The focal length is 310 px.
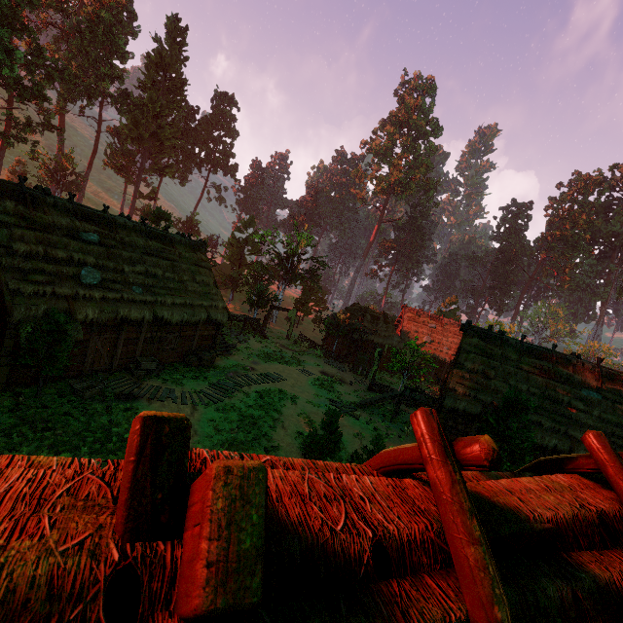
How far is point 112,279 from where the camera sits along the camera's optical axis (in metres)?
15.6

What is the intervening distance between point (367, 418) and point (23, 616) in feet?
69.7

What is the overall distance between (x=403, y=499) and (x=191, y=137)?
213 ft

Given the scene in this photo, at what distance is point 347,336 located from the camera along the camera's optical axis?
110 feet

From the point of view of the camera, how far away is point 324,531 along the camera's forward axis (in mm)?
1099

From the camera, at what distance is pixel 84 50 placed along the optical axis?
4134 cm

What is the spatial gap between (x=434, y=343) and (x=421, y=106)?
55.5m

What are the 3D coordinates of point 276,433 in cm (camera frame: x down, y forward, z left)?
(625, 1594, 177)

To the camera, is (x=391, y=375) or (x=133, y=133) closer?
(x=391, y=375)

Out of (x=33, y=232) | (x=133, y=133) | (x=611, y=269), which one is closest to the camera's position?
(x=33, y=232)

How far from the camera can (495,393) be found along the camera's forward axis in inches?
706

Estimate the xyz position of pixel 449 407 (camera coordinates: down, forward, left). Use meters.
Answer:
(5.52, 17.92, -7.92)

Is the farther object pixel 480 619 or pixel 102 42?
pixel 102 42

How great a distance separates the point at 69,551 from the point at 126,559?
0.45ft

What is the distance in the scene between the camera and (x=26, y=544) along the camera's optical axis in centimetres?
77

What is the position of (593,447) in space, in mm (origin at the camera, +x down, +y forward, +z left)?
(963, 2209, -1998)

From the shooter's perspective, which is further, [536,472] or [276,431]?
[276,431]

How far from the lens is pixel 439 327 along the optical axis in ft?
129

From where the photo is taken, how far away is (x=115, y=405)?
1355 cm

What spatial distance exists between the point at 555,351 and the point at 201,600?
2413 centimetres

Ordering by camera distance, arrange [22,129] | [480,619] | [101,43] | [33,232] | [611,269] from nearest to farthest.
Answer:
1. [480,619]
2. [33,232]
3. [22,129]
4. [101,43]
5. [611,269]

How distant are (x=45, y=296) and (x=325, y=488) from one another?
15850 millimetres

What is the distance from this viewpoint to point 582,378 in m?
17.9
